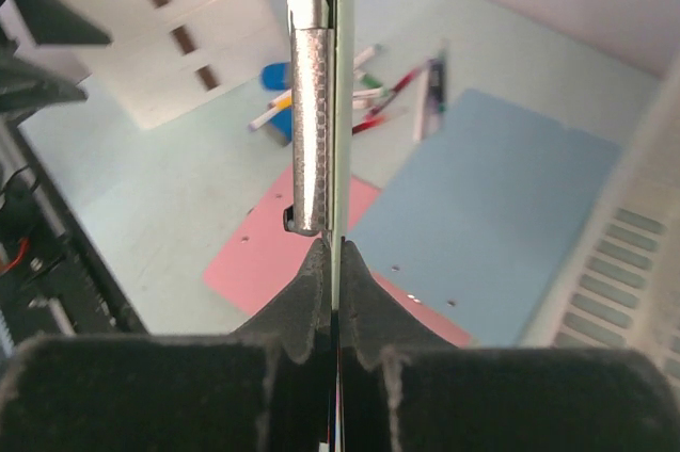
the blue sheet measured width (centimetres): 22
